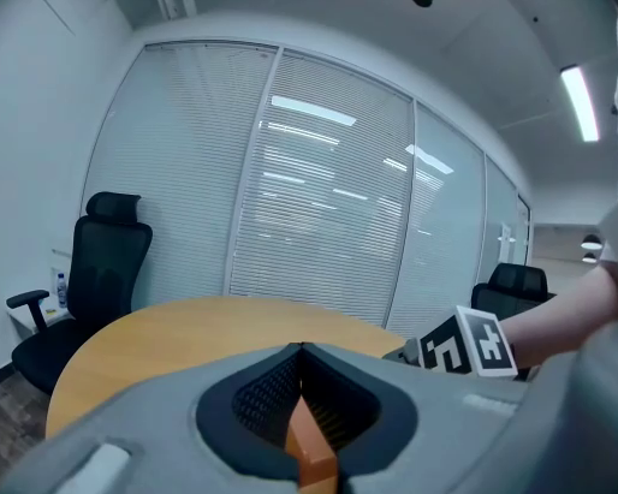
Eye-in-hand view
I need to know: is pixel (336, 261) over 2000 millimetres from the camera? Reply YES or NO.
NO
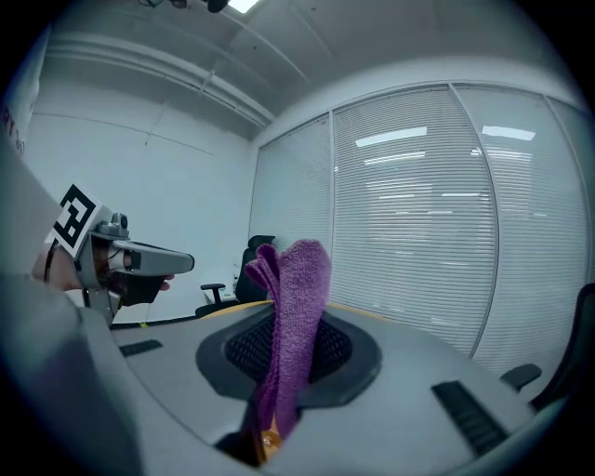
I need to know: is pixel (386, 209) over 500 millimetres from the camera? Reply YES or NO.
YES
